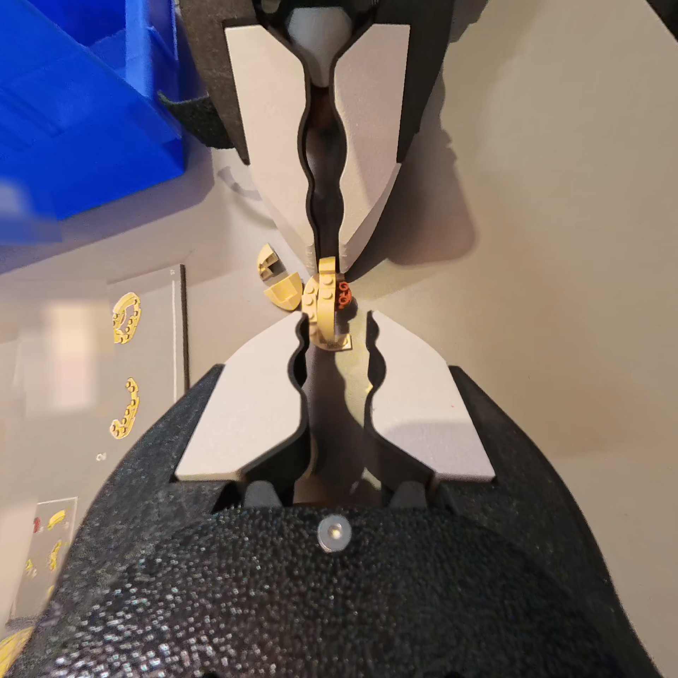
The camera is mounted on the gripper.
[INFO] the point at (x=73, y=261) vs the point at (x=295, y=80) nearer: the point at (x=295, y=80)
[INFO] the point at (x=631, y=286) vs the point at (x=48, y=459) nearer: the point at (x=631, y=286)
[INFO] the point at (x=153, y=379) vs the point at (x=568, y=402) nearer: the point at (x=568, y=402)
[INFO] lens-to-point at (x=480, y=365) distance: 134 mm
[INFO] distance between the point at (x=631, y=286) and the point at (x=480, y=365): 75 mm
